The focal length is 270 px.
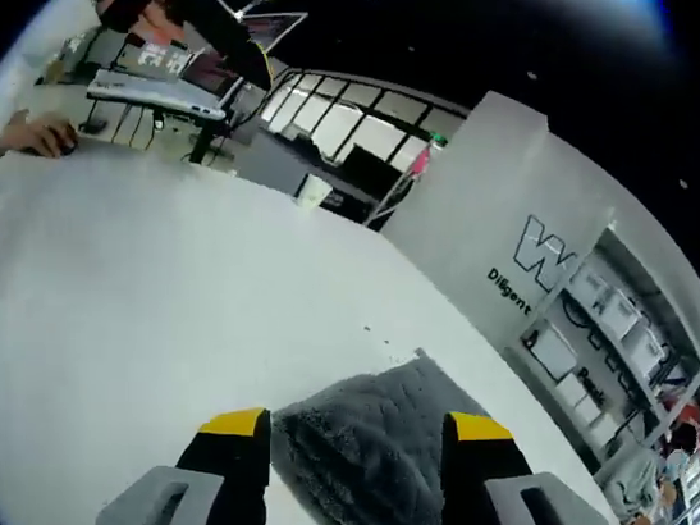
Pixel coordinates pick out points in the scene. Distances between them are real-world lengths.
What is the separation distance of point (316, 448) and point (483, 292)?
2.51 m

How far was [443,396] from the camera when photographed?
0.664 feet

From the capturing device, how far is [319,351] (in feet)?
0.87

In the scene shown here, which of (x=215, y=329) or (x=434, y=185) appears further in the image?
(x=434, y=185)

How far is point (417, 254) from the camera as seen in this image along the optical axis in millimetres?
2669

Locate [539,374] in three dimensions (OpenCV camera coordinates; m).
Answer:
(1.337, 0.742, 1.435)

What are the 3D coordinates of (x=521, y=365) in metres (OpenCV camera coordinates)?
(1.504, 0.855, 1.890)

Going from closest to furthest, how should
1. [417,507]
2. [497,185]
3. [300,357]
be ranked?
[417,507], [300,357], [497,185]

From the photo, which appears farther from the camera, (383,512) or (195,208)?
(195,208)

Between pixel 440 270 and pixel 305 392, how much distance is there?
2.51m

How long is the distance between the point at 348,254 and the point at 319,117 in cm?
511.2

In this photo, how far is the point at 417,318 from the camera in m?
0.53

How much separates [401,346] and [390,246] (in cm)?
66.8

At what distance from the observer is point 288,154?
6.933 feet

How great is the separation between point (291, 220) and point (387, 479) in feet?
1.68

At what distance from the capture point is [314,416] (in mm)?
138

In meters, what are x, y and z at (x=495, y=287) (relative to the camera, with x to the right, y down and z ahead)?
(1.340, 0.201, 2.228)

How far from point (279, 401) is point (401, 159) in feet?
12.49

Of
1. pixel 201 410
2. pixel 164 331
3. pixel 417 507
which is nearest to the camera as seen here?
pixel 417 507

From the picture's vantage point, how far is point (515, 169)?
2.15 m

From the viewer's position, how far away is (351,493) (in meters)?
0.11

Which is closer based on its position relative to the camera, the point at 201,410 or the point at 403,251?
the point at 201,410

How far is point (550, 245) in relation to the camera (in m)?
1.96
